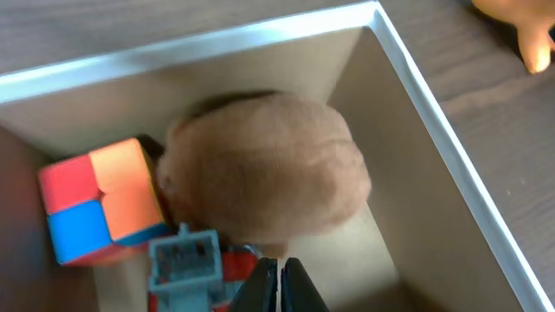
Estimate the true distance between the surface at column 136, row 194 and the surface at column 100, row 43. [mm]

154

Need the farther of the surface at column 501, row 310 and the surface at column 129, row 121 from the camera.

surface at column 129, row 121

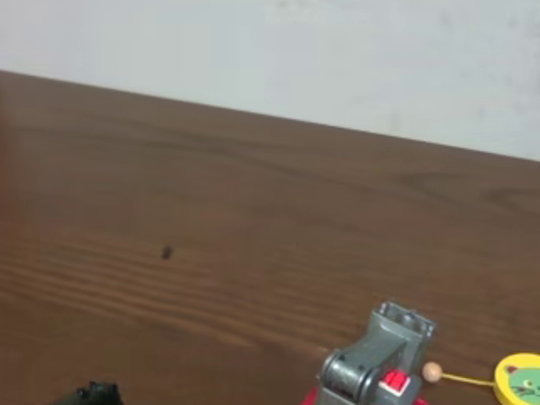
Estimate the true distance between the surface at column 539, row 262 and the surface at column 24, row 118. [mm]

527

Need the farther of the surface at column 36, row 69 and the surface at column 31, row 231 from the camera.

surface at column 36, row 69

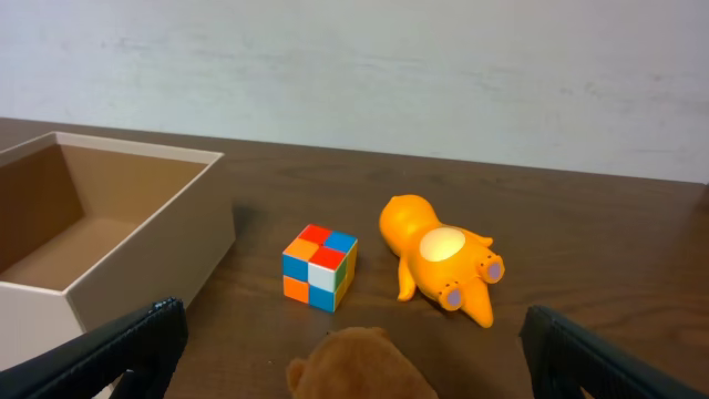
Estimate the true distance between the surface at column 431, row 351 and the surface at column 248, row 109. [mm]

477

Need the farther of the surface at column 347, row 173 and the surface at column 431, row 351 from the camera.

surface at column 347, row 173

